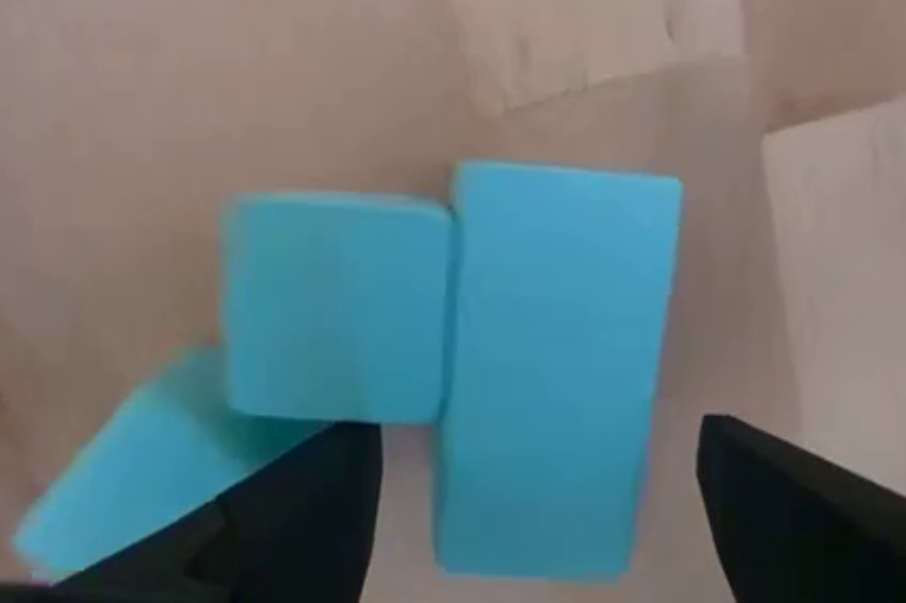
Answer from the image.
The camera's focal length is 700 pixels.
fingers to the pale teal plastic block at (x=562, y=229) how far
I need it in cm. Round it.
4 cm
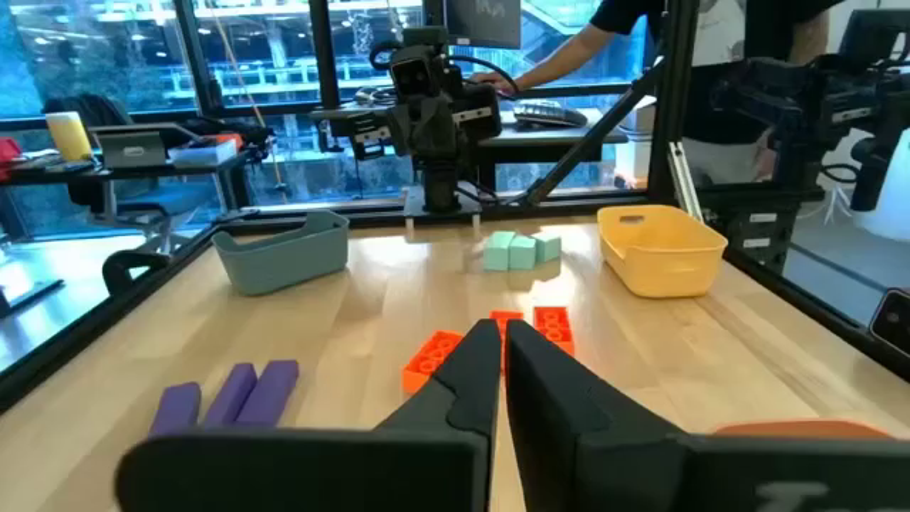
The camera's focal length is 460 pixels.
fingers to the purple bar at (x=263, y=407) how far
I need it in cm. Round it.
29 cm
